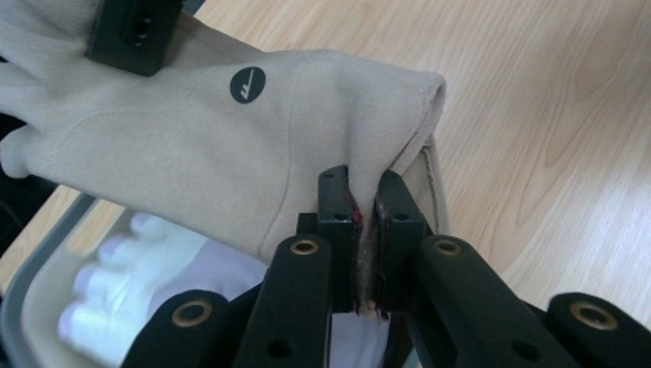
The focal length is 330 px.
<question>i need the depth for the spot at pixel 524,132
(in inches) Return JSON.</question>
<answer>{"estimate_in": 9.9}</answer>
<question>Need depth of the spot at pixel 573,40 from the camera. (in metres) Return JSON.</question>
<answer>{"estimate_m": 0.265}</answer>
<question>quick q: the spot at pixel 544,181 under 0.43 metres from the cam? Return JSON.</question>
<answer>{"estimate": true}</answer>
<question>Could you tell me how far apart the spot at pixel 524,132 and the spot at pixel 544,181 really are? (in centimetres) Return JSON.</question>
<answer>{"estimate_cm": 4.1}</answer>
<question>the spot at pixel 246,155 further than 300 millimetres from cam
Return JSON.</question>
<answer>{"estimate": false}</answer>
